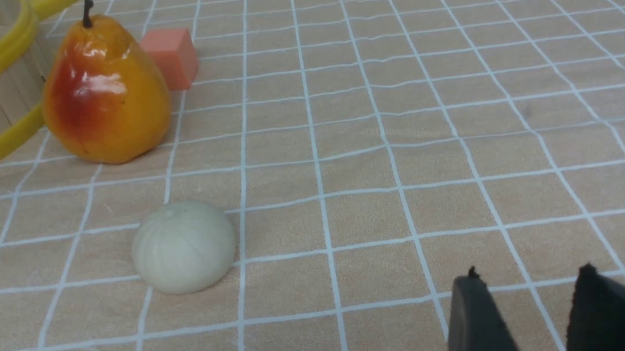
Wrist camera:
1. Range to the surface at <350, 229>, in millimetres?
The surface at <350, 229> sits about 292 millimetres away.
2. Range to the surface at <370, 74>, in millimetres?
The surface at <370, 74> sits about 417 millimetres away.
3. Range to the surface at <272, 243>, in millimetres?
The surface at <272, 243> sits about 289 millimetres away.
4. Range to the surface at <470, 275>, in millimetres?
The surface at <470, 275> sits about 253 millimetres away.
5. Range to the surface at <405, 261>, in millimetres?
The surface at <405, 261> sits about 271 millimetres away.
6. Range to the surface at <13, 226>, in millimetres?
The surface at <13, 226> sits about 320 millimetres away.
